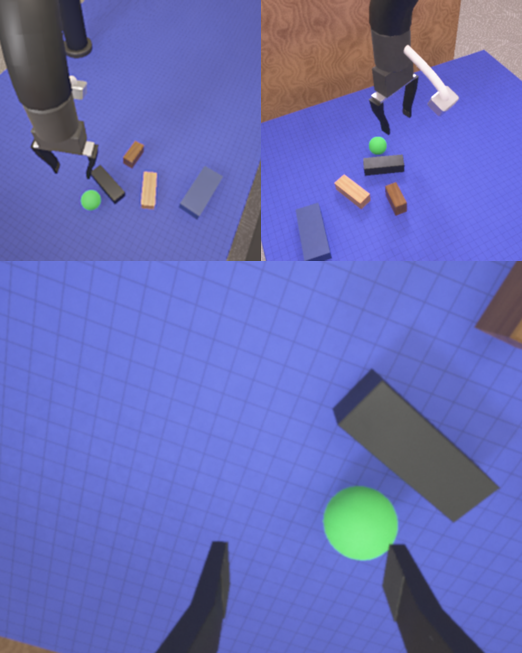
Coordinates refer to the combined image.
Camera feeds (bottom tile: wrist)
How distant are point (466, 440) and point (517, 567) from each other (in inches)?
3.95

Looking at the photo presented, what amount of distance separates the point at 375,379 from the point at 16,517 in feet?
0.785

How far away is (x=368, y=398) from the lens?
16.9 centimetres

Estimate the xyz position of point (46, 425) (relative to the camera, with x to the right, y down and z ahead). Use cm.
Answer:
(-12.4, -1.8, 21.6)

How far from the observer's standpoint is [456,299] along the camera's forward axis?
0.170 m

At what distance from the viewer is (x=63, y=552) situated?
25.9cm

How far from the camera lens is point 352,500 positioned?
0.193m

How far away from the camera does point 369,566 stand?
24.5 cm

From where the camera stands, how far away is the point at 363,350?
184 mm

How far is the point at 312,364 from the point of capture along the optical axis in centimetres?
18.9

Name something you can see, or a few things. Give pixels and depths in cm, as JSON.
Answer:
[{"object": "block", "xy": [412, 447], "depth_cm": 17.8}, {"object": "ball", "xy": [359, 522], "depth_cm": 18.7}]

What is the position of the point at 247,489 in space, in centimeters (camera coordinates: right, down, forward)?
(-0.8, 1.9, 22.6)

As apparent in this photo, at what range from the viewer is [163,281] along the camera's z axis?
0.176m
